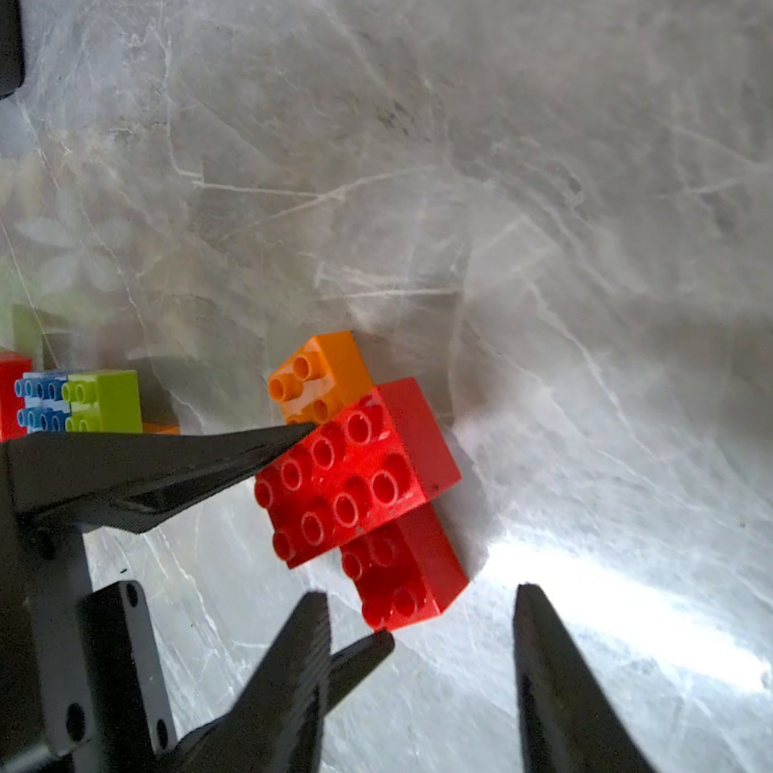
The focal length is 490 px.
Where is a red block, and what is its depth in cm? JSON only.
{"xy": [372, 466], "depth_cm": 13.8}
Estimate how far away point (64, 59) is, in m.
0.300
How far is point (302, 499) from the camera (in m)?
0.150
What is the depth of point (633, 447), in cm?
13.5
